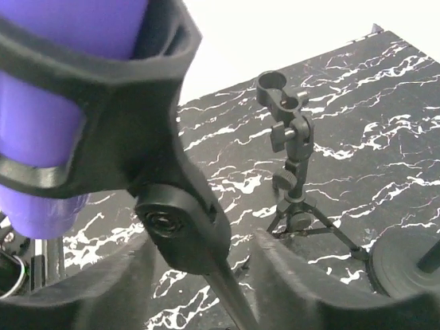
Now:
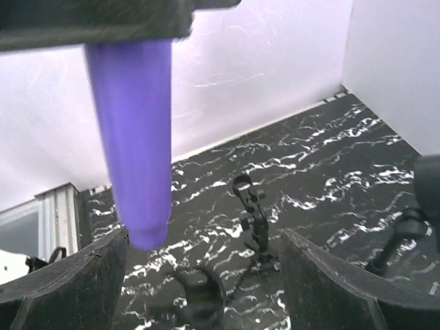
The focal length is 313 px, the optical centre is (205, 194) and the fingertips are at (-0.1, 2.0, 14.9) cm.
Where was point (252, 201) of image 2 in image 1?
[289, 108]
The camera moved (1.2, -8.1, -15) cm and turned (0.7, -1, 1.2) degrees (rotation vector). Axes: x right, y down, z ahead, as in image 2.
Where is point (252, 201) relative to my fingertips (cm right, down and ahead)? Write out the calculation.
In image 1: (289, 108)
Lens distortion: small
Without the rotation = (289, 108) rotated by (-0.7, 1, -1.2) degrees = (293, 110)
Shift in y = 110 - 201 = -91 px
Pixels from centre = 110 - 194 = -84 px
Depth = (focal length * move down - pixels from centre * move ahead) / shift = (313 * (-8.1) - (-84) * (-15)) / (-91) = (-2535.3 - 1260) / (-91) = -3795.3 / (-91) = 41.7 cm
Right of the camera = (x - centre x) * depth / focal length = (252 - 205) * 41.7 / 313 = 6.3 cm
Down from the camera = (y - centre y) * depth / focal length = (201 - 194) * 41.7 / 313 = 0.9 cm
From the fingertips = (right, down, depth) - fingertips = (6.3, 0.9, 41.7) - (-0.1, 2.0, 14.9) = (6.4, -1.1, 26.8) cm
Between the fingers? no
